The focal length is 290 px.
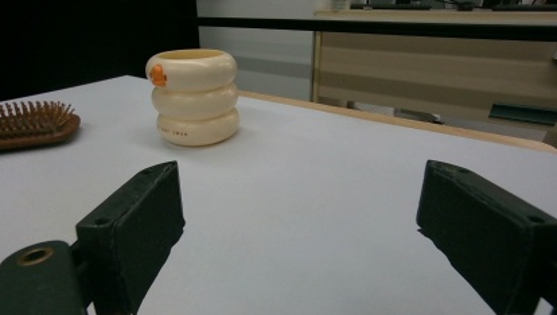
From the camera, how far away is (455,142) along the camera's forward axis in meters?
0.358

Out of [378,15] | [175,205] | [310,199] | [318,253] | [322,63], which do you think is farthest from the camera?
[322,63]

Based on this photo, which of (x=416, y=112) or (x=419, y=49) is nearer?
(x=419, y=49)

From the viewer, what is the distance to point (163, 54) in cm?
34.4

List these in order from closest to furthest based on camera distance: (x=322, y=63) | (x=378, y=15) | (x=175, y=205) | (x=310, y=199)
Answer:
(x=175, y=205), (x=310, y=199), (x=378, y=15), (x=322, y=63)

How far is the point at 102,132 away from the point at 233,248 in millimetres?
287

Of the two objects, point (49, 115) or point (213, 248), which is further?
point (49, 115)

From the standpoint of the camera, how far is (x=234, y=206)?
245mm

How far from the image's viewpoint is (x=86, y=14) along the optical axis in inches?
50.50

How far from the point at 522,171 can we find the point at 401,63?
113.5cm

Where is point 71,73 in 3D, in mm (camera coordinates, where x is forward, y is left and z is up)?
(1297, 931, 379)

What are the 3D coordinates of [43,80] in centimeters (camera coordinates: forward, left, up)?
(122.0, 99.8, 32.9)

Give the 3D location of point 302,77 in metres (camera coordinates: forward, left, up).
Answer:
(1.544, -0.124, 0.422)

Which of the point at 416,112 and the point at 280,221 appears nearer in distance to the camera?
the point at 280,221

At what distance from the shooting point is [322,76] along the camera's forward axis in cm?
151.6

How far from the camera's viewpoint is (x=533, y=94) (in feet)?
3.667

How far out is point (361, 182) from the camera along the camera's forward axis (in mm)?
279

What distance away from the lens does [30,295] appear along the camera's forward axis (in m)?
0.049

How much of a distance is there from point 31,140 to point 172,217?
35.7cm

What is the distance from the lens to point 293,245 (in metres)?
0.206

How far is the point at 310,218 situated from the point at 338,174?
77 millimetres

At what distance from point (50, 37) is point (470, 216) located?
1.589m

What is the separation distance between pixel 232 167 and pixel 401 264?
18.0 centimetres
